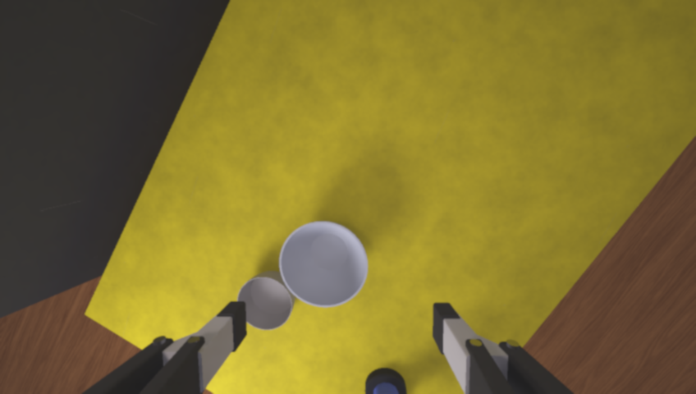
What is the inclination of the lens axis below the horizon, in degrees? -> 81 deg
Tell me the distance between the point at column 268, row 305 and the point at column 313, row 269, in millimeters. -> 141 millimeters
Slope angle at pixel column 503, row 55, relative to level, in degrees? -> 0 deg
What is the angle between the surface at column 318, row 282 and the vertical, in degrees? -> 35 deg
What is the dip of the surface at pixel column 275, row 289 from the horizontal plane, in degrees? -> 0 deg
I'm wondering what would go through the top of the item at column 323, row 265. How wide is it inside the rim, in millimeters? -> 155 millimeters
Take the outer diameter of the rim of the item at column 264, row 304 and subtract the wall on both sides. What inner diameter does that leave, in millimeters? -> 111 millimeters
